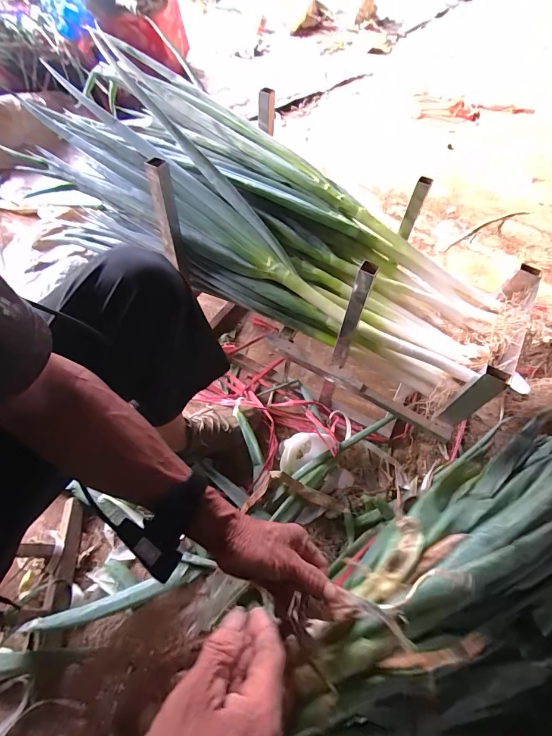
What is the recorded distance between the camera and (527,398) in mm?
879

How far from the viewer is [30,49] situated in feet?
4.346

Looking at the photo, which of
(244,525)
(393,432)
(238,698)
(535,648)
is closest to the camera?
(238,698)

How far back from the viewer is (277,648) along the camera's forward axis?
0.255 meters

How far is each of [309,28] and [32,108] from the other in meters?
2.092

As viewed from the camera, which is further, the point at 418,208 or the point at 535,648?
the point at 418,208

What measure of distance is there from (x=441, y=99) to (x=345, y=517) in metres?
2.182

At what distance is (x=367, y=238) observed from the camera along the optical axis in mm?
735

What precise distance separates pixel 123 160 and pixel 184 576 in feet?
2.519

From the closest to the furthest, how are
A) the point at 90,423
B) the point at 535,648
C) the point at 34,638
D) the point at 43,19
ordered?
the point at 90,423, the point at 535,648, the point at 34,638, the point at 43,19

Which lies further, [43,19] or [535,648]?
[43,19]

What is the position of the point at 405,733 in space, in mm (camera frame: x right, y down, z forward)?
(151, 421, 419)

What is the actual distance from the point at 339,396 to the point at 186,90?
2.413ft

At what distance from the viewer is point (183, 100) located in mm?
744

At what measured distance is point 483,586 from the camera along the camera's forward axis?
1.533 ft

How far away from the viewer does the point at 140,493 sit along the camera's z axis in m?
0.364

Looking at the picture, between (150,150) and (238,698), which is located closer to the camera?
(238,698)

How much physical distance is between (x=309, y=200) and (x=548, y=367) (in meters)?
0.769

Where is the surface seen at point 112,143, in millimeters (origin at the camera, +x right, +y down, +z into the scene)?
(-304, -421, 708)

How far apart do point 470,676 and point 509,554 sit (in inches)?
6.03

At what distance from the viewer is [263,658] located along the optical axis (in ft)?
0.808

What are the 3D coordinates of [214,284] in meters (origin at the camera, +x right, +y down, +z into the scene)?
(-0.118, -0.163, 0.725)

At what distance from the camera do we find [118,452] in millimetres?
353
